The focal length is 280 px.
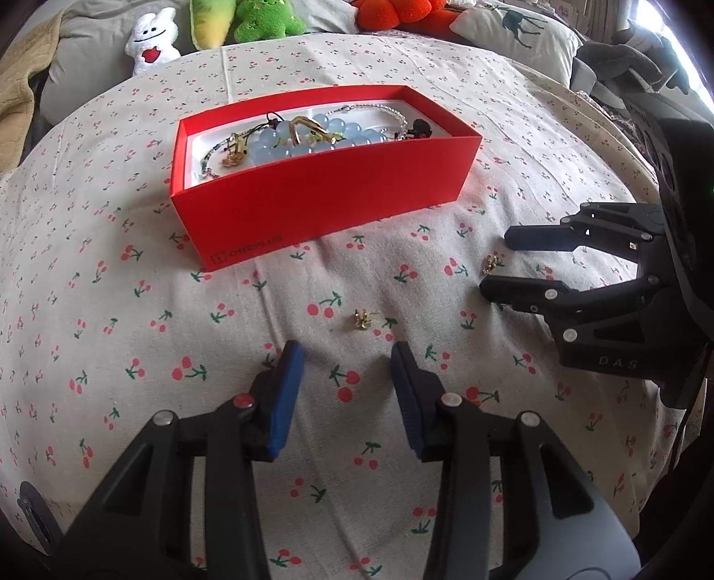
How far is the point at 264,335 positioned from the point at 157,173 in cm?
17.6

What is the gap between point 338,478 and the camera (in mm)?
89

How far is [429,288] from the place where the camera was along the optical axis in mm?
142

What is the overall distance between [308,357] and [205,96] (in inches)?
13.50

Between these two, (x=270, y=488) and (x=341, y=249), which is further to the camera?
(x=341, y=249)

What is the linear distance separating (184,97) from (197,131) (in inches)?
8.00

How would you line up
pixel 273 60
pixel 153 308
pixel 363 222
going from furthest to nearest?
pixel 273 60 → pixel 363 222 → pixel 153 308

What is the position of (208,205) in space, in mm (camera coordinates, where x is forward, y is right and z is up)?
(108, -61, 33)

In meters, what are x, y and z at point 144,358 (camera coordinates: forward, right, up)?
(0.108, -0.102, -0.040)

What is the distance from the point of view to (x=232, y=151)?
5.69 inches

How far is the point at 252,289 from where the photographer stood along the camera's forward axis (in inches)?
5.28

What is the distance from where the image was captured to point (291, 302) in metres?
0.133

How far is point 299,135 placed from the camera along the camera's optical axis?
0.432 feet

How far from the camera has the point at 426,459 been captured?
6.4 centimetres

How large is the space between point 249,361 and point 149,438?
64 millimetres

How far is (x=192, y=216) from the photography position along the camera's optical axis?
108mm

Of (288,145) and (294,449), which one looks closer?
(294,449)
